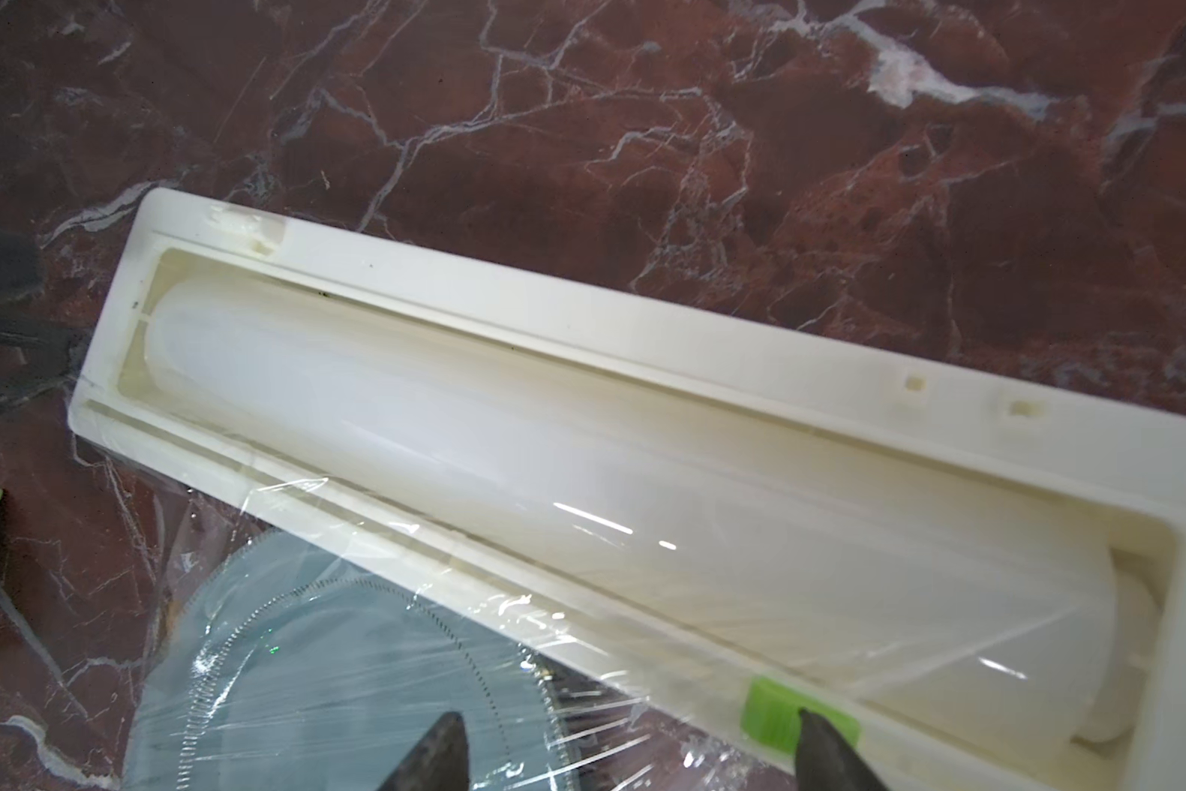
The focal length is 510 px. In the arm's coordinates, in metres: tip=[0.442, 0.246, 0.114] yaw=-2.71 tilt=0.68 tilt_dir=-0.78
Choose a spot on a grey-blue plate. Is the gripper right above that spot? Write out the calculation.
Grey-blue plate: at (296, 740)
Spot straight below the gripper: (704, 635)
Error right in the picture: about -0.174 m
Error up in the picture: about -0.048 m
Picture right, in the arm's axes = (cos(yaw), sin(yaw)) = (cos(-2.71), sin(-2.71)) = (-0.908, -0.418)
Picture up, in the arm's axes = (-sin(yaw), cos(yaw)) = (0.418, -0.908)
Move = error right * picture right + error up * picture up = -0.174 * (-0.908, -0.418) + (-0.048) * (0.418, -0.908) = (0.138, 0.116) m
New position = tip + move = (0.442, 0.246) + (0.138, 0.116) = (0.580, 0.362) m
Length of the move = sqrt(0.138^2 + 0.116^2) = 0.180 m
Lined up (within 0.02 m)? 0.180 >= 0.02, so no
